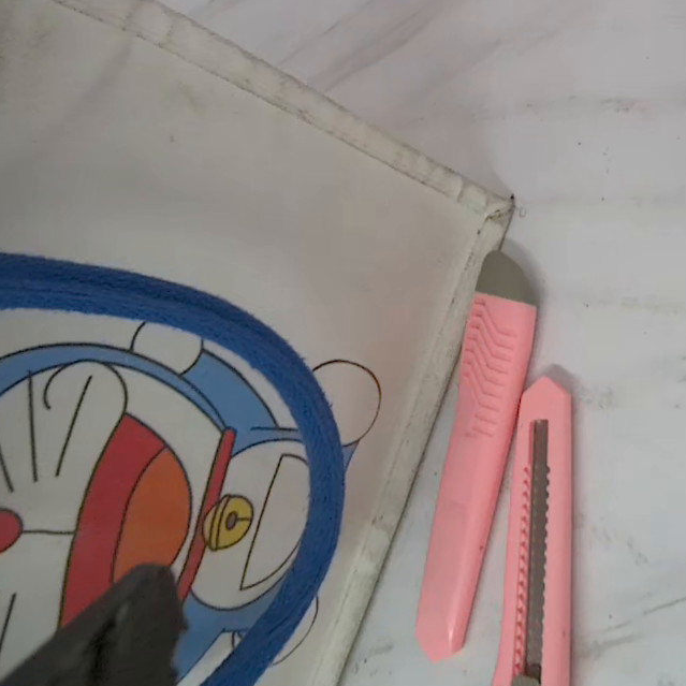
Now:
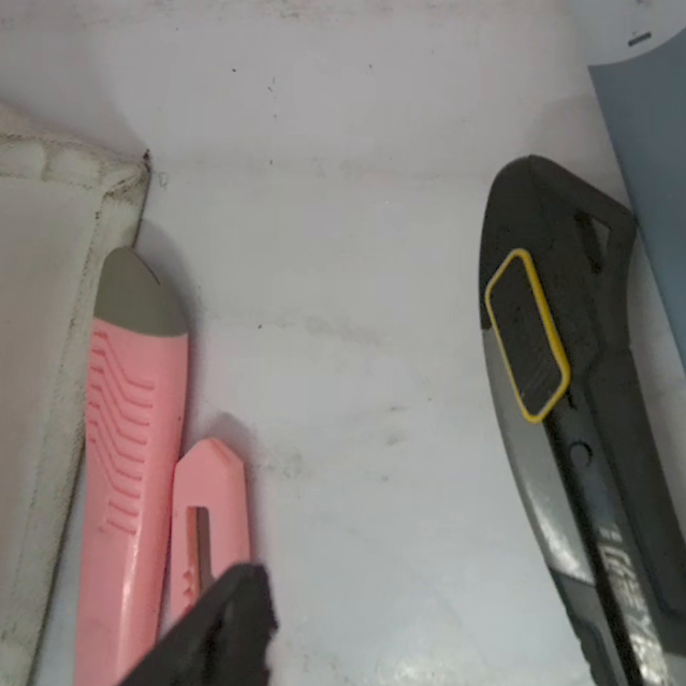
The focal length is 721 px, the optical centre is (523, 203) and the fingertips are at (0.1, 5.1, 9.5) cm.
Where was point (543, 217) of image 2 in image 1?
out of view
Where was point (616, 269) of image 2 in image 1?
out of view
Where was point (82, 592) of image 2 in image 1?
[443, 483]
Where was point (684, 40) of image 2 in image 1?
out of view
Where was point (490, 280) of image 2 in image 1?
out of view
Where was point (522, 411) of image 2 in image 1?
out of view
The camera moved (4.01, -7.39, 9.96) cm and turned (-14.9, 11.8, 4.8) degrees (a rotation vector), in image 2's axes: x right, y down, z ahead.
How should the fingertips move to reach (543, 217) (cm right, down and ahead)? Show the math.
Same point in image 1: out of view, so can't triangulate
Estimated depth ≈ 15.9 cm
Right of the camera = (x − centre x) × depth / focal length = (543 − 523) × 15.9 / 721 = 0.4 cm
Down from the camera = (y − centre y) × depth / focal length = (217 − 203) × 15.9 / 721 = 0.3 cm
Offset = (right, down, depth) − fingertips = (0.4, 0.3, 15.9) − (0.1, 5.1, 9.5) = (0.3, -4.8, 6.4) cm
Would closing now pinch that exact spot? no
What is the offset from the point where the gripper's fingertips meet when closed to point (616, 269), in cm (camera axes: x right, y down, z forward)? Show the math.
Same point in image 1: out of view, so can't triangulate
Estimated depth ≈ 15.9 cm
Right of the camera = (x − centre x) × depth / focal length = (616 − 523) × 15.9 / 721 = 2.1 cm
Down from the camera = (y − centre y) × depth / focal length = (269 − 203) × 15.9 / 721 = 1.5 cm
Offset = (right, down, depth) − fingertips = (2.1, 1.5, 15.9) − (0.1, 5.1, 9.5) = (2.0, -3.6, 6.4) cm
Would closing now pinch that exact spot? no
